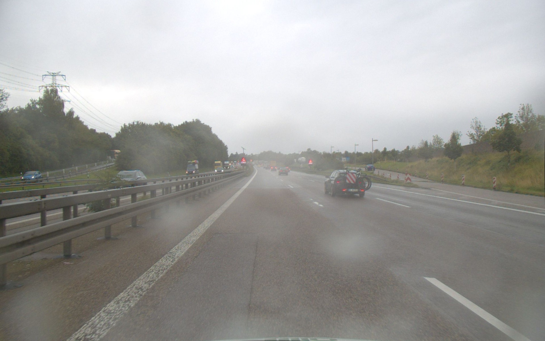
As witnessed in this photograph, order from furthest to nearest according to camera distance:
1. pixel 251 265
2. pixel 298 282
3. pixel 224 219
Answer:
pixel 224 219 > pixel 251 265 > pixel 298 282

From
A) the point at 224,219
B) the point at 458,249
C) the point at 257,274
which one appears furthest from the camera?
the point at 224,219

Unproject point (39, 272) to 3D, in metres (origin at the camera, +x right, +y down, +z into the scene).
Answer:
(-3.47, 1.45, 6.70)

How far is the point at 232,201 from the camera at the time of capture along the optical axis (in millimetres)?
21404

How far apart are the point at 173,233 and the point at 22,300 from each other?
5.46 metres

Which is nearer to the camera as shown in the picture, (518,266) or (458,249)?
(518,266)

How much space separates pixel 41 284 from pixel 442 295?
5175 millimetres

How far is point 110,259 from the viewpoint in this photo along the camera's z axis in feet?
25.4

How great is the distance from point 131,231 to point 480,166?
5916cm

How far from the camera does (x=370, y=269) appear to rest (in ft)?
23.0

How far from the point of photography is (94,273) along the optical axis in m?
6.63

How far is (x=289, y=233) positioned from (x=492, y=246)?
4358 mm

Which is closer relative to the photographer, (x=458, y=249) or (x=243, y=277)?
(x=243, y=277)

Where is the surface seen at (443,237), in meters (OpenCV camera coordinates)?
(3.73, 1.50, 10.25)

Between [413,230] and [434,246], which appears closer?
[434,246]

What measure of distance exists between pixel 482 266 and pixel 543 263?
3.68ft

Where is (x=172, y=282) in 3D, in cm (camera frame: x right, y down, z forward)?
(-142, 148, 624)

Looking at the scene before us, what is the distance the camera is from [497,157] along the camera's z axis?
59.3 meters

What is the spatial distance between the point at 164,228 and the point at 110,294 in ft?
20.4

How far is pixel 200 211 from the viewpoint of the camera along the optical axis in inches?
645

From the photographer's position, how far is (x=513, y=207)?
18643mm

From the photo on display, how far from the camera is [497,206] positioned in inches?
774

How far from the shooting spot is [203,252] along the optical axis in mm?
8440
